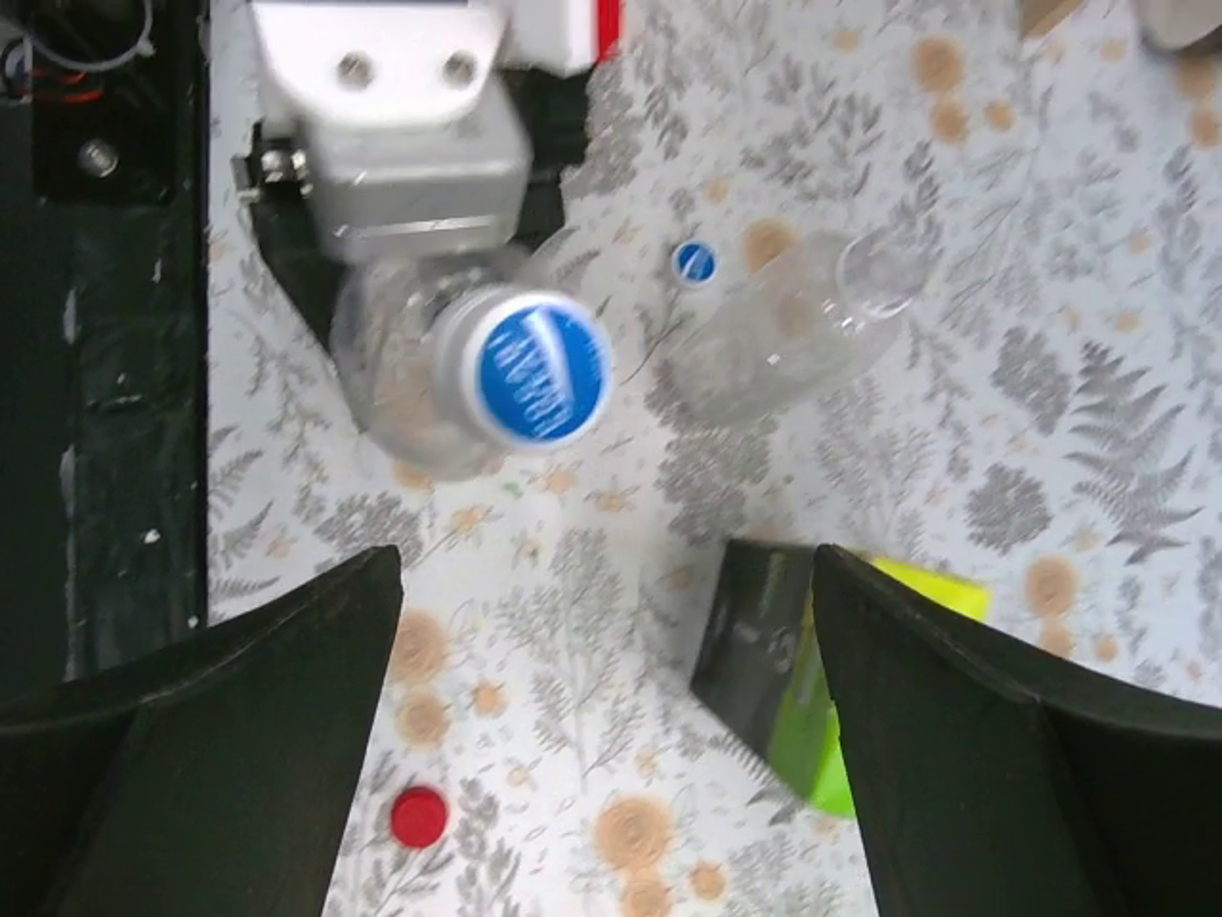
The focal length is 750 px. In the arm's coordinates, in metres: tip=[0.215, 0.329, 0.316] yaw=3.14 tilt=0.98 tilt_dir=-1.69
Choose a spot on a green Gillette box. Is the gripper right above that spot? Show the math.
Green Gillette box: pixel (757, 677)
Going straight down, the gripper lands at: (525, 549)
Error right in the image ~ 0.105 m
Error up in the image ~ -0.060 m
Image right, in the arm's axes = (cos(yaw), sin(yaw)) = (cos(3.14), sin(3.14)) = (-1.000, 0.002)
Image up, in the arm's axes = (-sin(yaw), cos(yaw)) = (-0.002, -1.000)
Move = error right * image right + error up * image up = 0.105 * (-1.000, 0.002) + (-0.060) * (-0.002, -1.000) = (-0.105, 0.060) m
New position = tip + move = (0.215, 0.329) + (-0.105, 0.060) = (0.110, 0.389) m
Length of the move = sqrt((-0.105)**2 + 0.060**2) = 0.121 m
Lined up (within 0.02 m)? 0.121 >= 0.02, so no
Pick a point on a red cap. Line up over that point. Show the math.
Red cap: pixel (417, 812)
Going straight down, the gripper lands at: (525, 549)
Error right in the image ~ -0.059 m
Error up in the image ~ -0.146 m
Image right, in the arm's axes = (cos(yaw), sin(yaw)) = (cos(3.14), sin(3.14)) = (-1.000, 0.002)
Image up, in the arm's axes = (-sin(yaw), cos(yaw)) = (-0.002, -1.000)
Move = error right * image right + error up * image up = -0.059 * (-1.000, 0.002) + (-0.146) * (-0.002, -1.000) = (0.059, 0.146) m
New position = tip + move = (0.215, 0.329) + (0.059, 0.146) = (0.274, 0.475) m
Length of the move = sqrt(0.059**2 + 0.146**2) = 0.157 m
Lined up before moving (within 0.02 m)? 0.157 >= 0.02, so no
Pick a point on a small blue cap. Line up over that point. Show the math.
Small blue cap: pixel (545, 362)
Going straight down, the gripper lands at: (525, 549)
Error right in the image ~ -0.014 m (measured in the arm's xy plane; from this camera angle, the point appears right of the landing spot)
Error up in the image ~ 0.036 m
Image right, in the arm's axes = (cos(yaw), sin(yaw)) = (cos(3.14), sin(3.14)) = (-1.000, 0.002)
Image up, in the arm's axes = (-sin(yaw), cos(yaw)) = (-0.002, -1.000)
Move = error right * image right + error up * image up = -0.014 * (-1.000, 0.002) + 0.036 * (-0.002, -1.000) = (0.014, -0.036) m
New position = tip + move = (0.215, 0.329) + (0.014, -0.036) = (0.229, 0.293) m
Length of the move = sqrt(0.014**2 + (-0.036)**2) = 0.039 m
Lined up before moving (within 0.02 m)? 0.039 >= 0.02, so no
